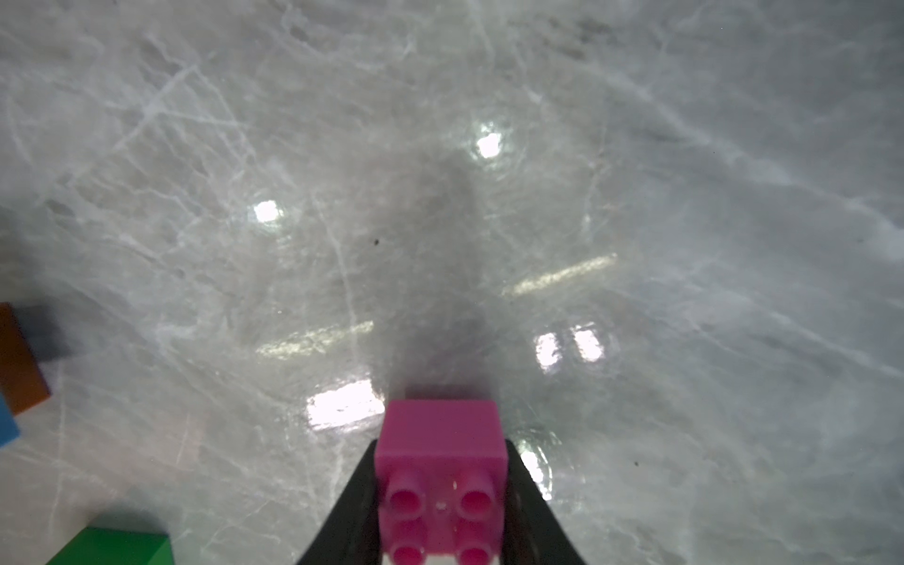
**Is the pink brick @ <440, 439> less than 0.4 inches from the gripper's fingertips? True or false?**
False

